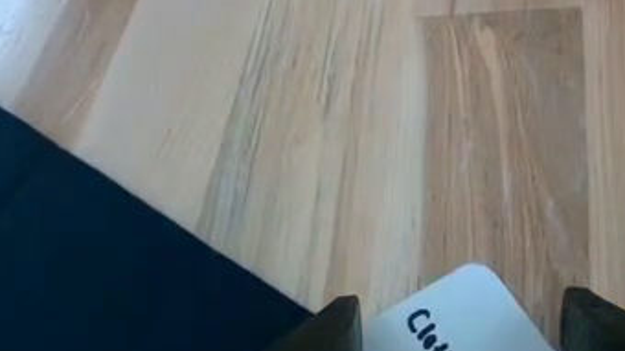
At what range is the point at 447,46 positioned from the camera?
0.151 meters

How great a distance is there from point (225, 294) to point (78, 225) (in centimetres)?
4.8

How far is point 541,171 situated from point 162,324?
0.089 metres

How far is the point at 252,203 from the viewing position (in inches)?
5.71

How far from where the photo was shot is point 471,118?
13.7 centimetres

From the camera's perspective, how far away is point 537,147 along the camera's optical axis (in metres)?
0.127

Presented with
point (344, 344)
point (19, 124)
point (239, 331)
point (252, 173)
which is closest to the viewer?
point (344, 344)

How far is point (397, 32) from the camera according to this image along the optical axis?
6.26 inches

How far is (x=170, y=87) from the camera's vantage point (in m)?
0.176

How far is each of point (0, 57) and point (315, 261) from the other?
0.137 m

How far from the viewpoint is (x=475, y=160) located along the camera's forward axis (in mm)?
131

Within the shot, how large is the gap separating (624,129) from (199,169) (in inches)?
4.01

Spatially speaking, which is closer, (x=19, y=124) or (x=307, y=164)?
(x=307, y=164)

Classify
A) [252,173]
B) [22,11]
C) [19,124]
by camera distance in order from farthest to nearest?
[22,11] → [19,124] → [252,173]

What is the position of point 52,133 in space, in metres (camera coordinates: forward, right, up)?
(0.180, -0.072, 0.011)

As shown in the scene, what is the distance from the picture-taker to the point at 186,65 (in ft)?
0.586

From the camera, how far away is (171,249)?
0.472 ft

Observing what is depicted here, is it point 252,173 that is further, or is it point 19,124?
point 19,124

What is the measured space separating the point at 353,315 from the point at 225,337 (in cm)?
4.1

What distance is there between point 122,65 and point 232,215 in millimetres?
70

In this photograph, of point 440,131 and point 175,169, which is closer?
point 440,131

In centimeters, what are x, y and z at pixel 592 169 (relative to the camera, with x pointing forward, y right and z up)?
(12.0, 6.0, 0.1)

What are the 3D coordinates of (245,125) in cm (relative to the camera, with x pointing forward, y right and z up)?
(15.9, -1.7, 1.3)
